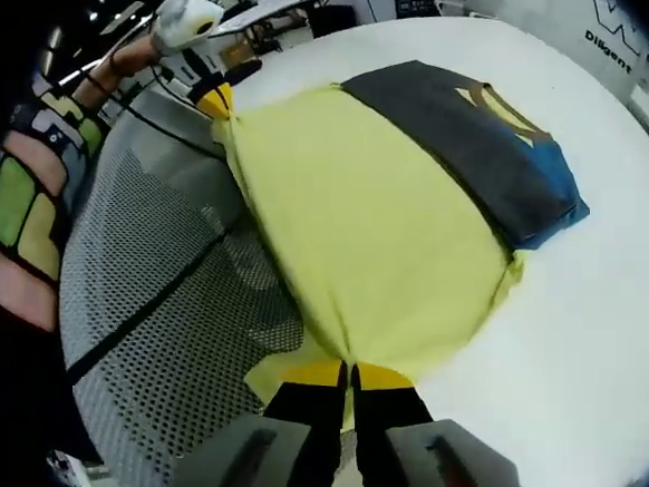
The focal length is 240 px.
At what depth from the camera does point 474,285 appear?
0.492ft

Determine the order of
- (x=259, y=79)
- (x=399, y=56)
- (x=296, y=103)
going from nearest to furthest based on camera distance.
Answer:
(x=296, y=103) < (x=399, y=56) < (x=259, y=79)

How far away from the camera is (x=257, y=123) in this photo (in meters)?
0.255

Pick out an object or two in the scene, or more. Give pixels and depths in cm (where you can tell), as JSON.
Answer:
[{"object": "dark shirt", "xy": [476, 143], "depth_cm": 19.5}, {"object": "table", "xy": [599, 343]}]

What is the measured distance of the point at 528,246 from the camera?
0.145 m

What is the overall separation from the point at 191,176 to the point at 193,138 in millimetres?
70

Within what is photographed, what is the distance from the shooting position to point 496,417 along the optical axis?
105 millimetres

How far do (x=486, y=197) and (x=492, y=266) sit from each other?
0.209ft

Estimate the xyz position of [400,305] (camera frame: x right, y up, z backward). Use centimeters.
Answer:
(4.7, -3.8, -13.6)

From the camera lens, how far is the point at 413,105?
236 mm

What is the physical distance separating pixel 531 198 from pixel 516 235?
4.9 cm

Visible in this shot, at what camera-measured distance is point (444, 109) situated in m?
0.224

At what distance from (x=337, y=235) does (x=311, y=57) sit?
1.406 ft

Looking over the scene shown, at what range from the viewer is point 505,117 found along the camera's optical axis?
0.656 ft

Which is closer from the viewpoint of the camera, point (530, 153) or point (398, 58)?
point (530, 153)

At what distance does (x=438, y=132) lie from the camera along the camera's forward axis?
21.1 cm

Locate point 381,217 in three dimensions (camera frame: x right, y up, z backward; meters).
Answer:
(0.043, 0.020, -0.174)

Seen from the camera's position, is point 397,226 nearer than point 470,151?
Yes
